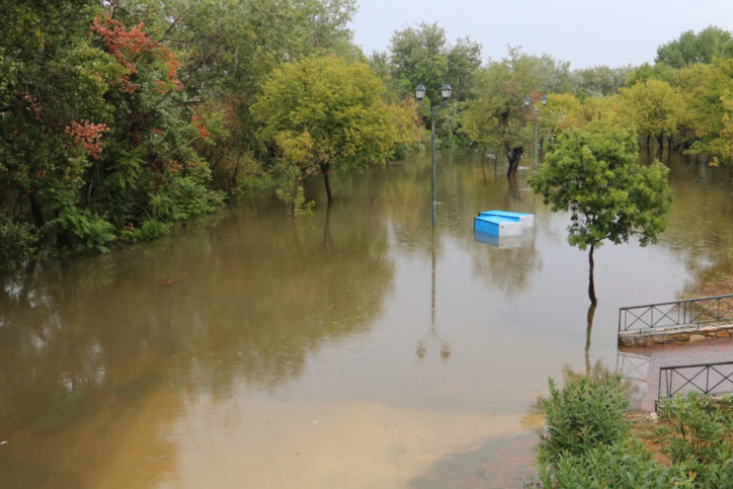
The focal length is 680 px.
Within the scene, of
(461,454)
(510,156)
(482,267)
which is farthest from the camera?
(510,156)

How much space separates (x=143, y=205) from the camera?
29.1 meters

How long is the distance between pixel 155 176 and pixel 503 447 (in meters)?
21.1

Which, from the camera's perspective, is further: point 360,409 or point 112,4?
point 112,4

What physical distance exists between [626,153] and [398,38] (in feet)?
217

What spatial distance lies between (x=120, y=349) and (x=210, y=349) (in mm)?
2135

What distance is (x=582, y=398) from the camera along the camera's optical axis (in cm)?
904

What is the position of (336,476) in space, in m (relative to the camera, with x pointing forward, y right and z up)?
(10.37, -0.46, -3.54)

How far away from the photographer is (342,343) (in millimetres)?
16198

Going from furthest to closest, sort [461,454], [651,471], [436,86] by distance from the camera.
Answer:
[436,86] > [461,454] > [651,471]

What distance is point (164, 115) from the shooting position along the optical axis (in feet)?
86.0

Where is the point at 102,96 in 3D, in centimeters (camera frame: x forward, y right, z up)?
(2308, -901, 505)

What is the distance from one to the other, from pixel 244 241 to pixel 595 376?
1670 centimetres

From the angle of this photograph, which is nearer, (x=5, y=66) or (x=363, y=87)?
(x=5, y=66)

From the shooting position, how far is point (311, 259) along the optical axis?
24.4 m

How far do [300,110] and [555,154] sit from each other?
61.4 ft

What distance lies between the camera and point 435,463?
35.1 ft

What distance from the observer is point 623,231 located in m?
17.3

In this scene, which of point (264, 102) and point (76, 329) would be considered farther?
point (264, 102)

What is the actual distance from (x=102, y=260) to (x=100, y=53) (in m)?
7.61

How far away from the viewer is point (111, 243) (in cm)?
2630

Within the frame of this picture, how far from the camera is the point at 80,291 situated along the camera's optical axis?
67.5 ft

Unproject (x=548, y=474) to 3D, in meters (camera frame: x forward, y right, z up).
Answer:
(7.49, 1.97, -2.50)
